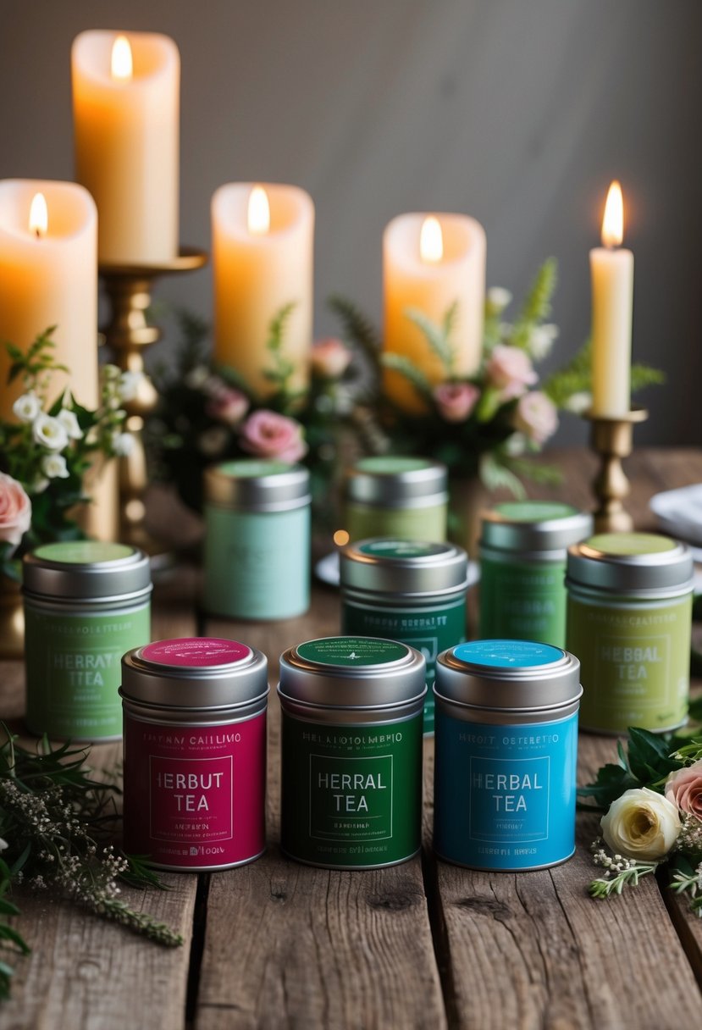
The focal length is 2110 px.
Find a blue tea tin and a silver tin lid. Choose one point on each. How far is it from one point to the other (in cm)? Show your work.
Blue tea tin: pixel (505, 755), depth ≈ 86.6 cm
Silver tin lid: pixel (352, 672), depth ≈ 87.0 cm
Difference in the image plane ≈ 7.1 cm
Depth difference = 87.0 − 86.6 = 0.4 cm
Distance = √(difference in the image plane² + depth difference²) = √(7.1² + 0.4²) = 7.1 cm
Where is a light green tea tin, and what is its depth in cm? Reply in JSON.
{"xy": [630, 629], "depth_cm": 101.4}
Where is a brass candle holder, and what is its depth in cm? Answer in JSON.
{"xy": [130, 358], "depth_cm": 129.9}
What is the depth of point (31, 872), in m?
0.872
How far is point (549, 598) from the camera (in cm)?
110.9
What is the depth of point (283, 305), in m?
1.317
